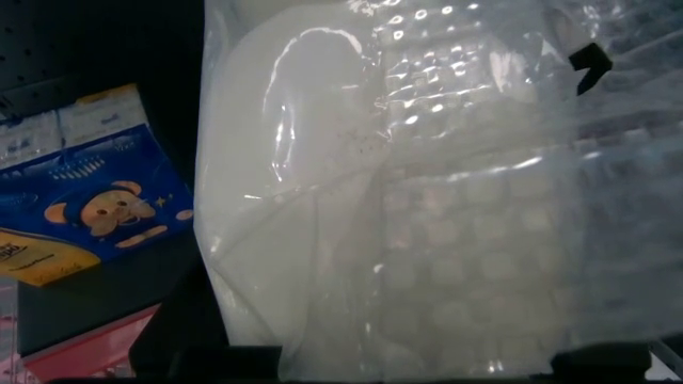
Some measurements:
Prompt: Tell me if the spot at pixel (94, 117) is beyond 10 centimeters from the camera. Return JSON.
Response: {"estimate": true}

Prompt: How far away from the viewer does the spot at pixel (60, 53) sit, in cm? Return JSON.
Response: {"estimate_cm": 41.0}

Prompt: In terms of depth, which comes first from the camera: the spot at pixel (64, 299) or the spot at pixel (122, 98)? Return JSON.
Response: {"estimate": "spot at pixel (122, 98)"}

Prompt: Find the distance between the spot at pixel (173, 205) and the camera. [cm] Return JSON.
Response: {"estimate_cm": 31.4}

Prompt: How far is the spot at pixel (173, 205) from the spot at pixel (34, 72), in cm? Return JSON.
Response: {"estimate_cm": 28.1}

